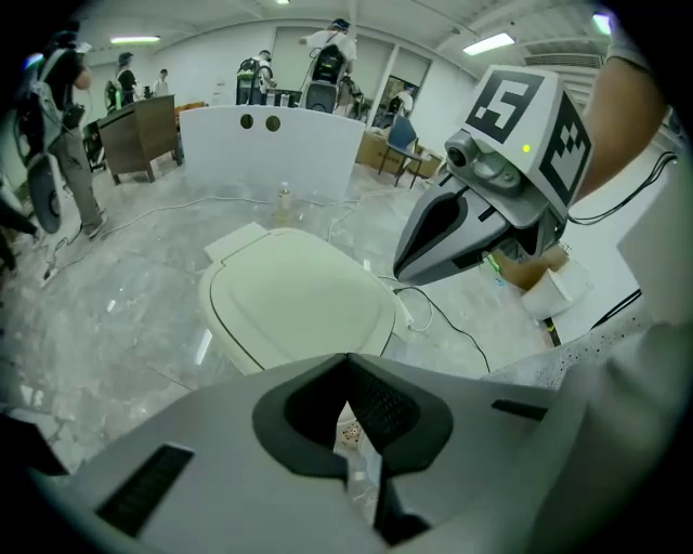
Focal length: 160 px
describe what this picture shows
A fisheye view from a gripper over a toilet with its lid down, with a second gripper carrying black-and-white markers at the right and several people, some wearing backpacks, in a bright room behind.

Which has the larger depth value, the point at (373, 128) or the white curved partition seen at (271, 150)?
point at (373, 128)

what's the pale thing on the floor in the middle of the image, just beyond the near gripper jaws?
a closed toilet lid

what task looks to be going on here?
Someone seems to be using hand-held grippers to work at a toilet, though the exact step isn't clear.

